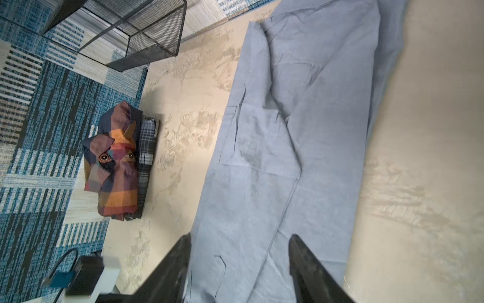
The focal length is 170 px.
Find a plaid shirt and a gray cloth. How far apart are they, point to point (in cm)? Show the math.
Plaid shirt: pixel (110, 148), depth ≈ 45.6 cm
Gray cloth: pixel (281, 187), depth ≈ 26.4 cm
Difference across the image ≈ 41.6 cm
Depth difference = 45.6 - 26.4 = 19.2 cm
Distance = sqrt(difference across the image^2 + depth difference^2) = sqrt(41.6^2 + 19.2^2) = 45.8 cm
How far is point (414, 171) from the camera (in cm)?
18.4
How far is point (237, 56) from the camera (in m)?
0.379
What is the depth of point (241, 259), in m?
0.277
